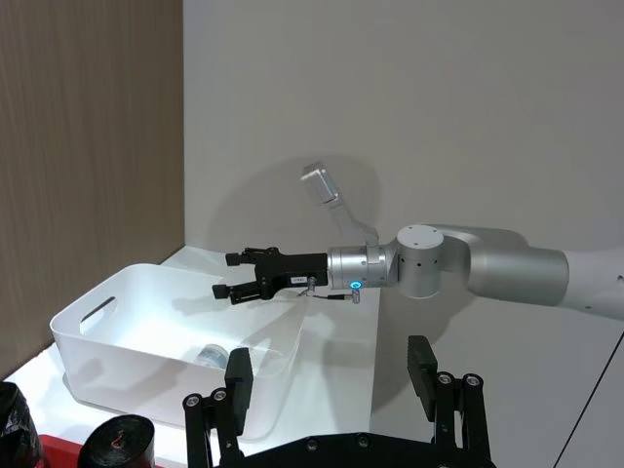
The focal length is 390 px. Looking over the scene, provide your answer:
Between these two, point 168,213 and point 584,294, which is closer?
point 584,294

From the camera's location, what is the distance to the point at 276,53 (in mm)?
743

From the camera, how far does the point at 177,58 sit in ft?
2.552

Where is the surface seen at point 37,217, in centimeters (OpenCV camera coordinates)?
(-37.8, -1.4, 52.1)

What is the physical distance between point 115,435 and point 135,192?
528 millimetres

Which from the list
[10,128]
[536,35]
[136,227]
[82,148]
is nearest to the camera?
[10,128]

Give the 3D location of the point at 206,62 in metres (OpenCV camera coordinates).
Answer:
(-0.219, -0.338, 0.780)

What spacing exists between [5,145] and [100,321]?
26.9 centimetres

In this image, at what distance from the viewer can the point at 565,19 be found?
627mm

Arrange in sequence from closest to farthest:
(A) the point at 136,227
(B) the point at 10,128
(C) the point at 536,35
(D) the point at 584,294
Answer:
(D) the point at 584,294
(B) the point at 10,128
(C) the point at 536,35
(A) the point at 136,227

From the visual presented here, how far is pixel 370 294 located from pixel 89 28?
2.193 ft

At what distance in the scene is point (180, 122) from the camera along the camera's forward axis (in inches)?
32.77

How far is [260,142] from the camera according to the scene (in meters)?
0.808

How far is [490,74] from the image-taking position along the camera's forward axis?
676 millimetres

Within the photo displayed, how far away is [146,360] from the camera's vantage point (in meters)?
0.430

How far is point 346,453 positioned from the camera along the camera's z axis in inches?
5.14

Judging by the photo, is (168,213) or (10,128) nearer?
(10,128)

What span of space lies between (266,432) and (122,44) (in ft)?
2.054

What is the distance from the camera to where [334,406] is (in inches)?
20.54

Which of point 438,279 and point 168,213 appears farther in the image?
point 168,213

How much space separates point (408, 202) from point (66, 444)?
2.133ft

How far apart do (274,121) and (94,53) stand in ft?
1.094

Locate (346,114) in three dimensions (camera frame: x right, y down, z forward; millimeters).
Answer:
(65, -223, 751)
